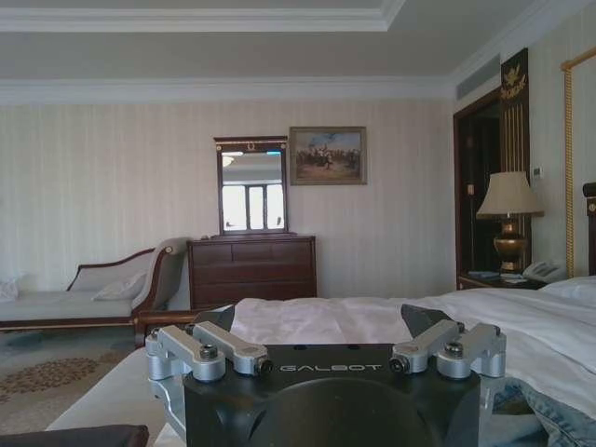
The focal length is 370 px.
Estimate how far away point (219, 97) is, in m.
3.774
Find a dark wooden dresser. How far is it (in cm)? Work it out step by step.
Pixel: (233, 269)
Edges: (189, 273), (315, 266)
Span in pixels = sqrt((315 - 189)^2 + (273 - 266)^2) = 126 px
Physical span ≈ 114.5 cm
Distance from the camera = focal length * physical span / span in pixels = 370 * 114.5 / 126 = 336.2 cm
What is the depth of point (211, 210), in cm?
378.8
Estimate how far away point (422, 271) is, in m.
3.943
